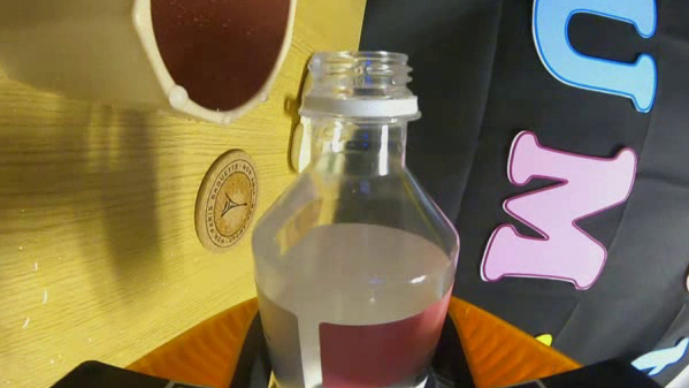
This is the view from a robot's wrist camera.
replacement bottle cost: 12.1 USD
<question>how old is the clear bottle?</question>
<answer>Can't tell from the photo</answer>
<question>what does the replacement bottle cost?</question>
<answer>The replacement bottle costs 12.1 USD.</answer>
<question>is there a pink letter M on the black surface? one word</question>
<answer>Yes</answer>
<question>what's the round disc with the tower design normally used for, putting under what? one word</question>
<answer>Drinks</answer>
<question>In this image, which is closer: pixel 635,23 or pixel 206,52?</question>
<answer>Pixel 206,52</answer>
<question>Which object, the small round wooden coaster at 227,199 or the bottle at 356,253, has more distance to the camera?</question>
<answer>The small round wooden coaster</answer>
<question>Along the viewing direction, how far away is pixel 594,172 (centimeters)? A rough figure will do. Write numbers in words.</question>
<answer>Sixty-three centimetres</answer>
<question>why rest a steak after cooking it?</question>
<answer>So it keeps its juices</answer>
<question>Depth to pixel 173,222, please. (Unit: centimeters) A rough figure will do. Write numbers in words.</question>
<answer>Twenty-four centimetres</answer>
